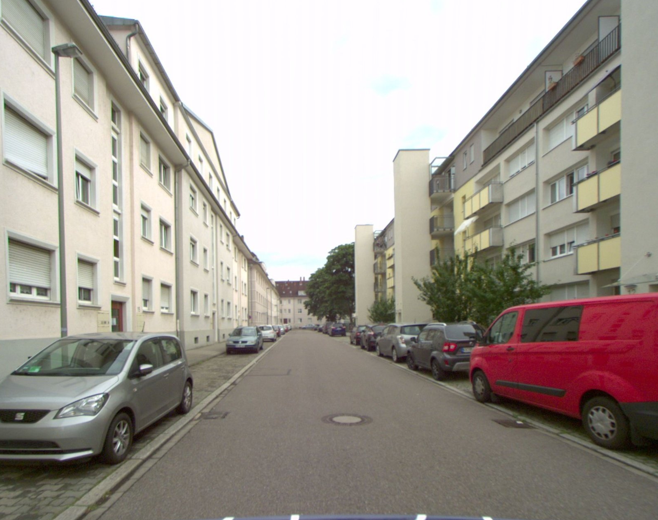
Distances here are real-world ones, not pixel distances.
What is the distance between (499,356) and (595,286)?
1359cm

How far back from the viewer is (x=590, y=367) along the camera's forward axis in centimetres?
500

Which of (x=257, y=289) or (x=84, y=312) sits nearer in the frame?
(x=84, y=312)

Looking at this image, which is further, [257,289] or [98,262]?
[257,289]

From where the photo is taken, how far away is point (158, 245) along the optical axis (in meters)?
17.1

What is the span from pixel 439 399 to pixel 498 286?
39.3 ft

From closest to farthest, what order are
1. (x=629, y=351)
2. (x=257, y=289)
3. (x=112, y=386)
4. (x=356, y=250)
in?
(x=112, y=386) → (x=629, y=351) → (x=257, y=289) → (x=356, y=250)

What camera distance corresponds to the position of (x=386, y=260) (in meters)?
59.0

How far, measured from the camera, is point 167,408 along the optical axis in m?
5.16

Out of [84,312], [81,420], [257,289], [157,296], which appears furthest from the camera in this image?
[257,289]

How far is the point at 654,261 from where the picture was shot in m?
10.3

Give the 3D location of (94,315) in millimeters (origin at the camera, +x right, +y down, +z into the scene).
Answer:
(-7503, 1739, 11127)

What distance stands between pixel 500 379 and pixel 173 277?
16.5 meters

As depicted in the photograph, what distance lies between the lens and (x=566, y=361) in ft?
17.6

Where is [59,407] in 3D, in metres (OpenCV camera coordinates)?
(-2.84, 1.52, 3.48)

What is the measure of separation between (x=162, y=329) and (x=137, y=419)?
13797 millimetres

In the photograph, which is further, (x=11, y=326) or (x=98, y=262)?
(x=98, y=262)

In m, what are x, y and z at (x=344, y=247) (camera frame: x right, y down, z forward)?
(2.26, -1.82, 69.25)

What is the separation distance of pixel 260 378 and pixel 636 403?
29.5 feet

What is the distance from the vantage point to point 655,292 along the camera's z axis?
33.9 feet

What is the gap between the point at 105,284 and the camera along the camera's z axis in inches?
473

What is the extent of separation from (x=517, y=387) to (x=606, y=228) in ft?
48.5

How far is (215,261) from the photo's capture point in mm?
28021
